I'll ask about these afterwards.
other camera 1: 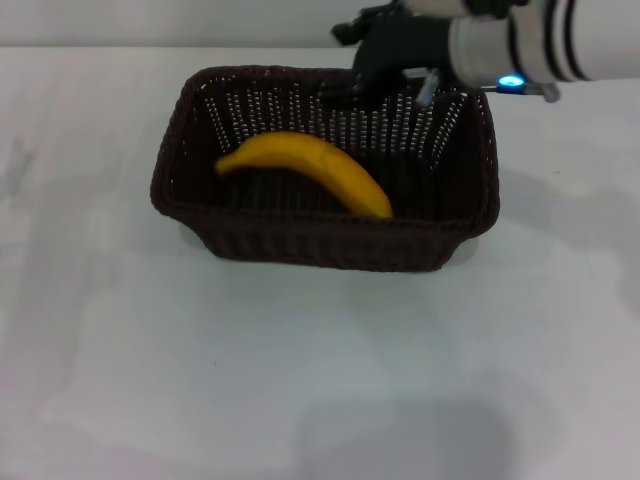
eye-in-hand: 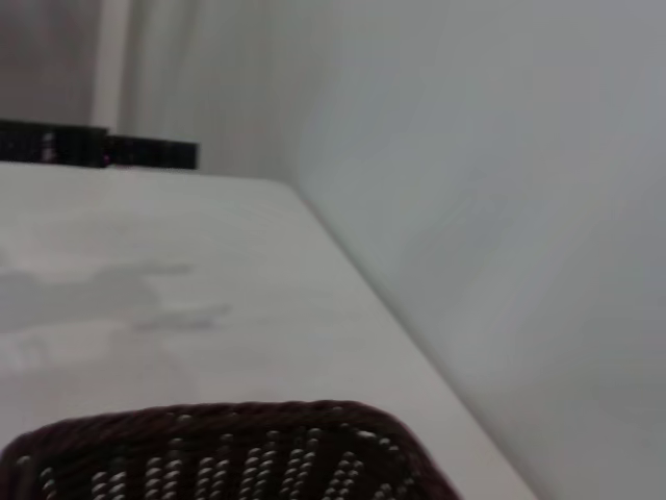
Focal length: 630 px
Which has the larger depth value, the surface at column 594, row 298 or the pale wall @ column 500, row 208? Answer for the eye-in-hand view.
pale wall @ column 500, row 208

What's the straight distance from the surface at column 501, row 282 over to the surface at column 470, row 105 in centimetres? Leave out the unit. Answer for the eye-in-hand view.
14.7

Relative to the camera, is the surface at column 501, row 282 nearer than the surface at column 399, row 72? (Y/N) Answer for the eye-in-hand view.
Y

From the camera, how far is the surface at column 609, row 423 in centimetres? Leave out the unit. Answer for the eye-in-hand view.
41.8

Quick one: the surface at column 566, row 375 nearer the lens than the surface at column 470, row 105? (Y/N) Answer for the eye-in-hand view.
Y

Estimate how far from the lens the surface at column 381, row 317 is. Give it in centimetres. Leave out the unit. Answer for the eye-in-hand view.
58.0

